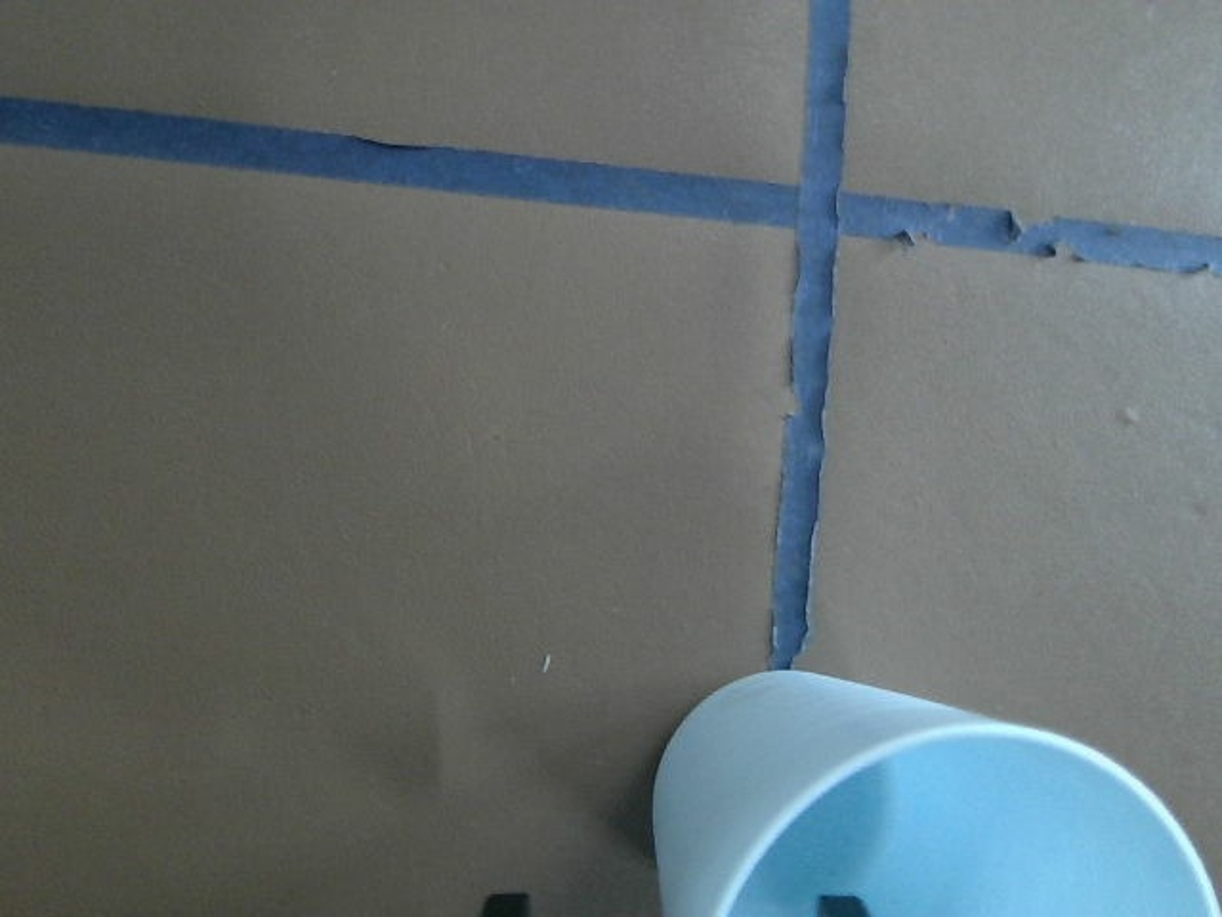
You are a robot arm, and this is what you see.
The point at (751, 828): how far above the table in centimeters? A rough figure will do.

Approx. 5 cm.

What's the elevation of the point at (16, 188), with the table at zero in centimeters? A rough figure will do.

Approx. 0 cm.

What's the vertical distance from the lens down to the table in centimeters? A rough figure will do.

Approx. 20 cm.

